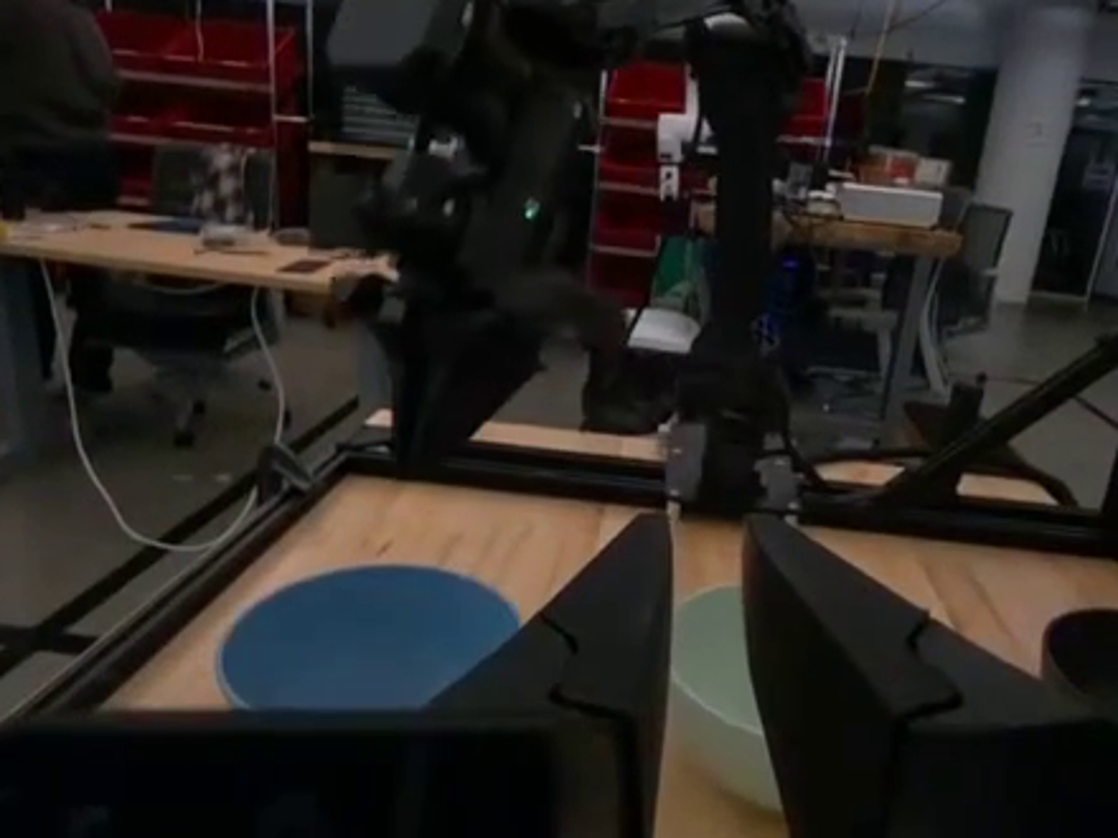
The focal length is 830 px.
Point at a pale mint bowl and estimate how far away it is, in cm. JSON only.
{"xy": [717, 727], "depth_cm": 39.4}
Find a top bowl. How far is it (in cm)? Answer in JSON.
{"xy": [367, 636], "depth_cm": 48.0}
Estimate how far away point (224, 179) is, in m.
3.217
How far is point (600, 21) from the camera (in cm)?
38.8
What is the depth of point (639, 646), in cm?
6.9
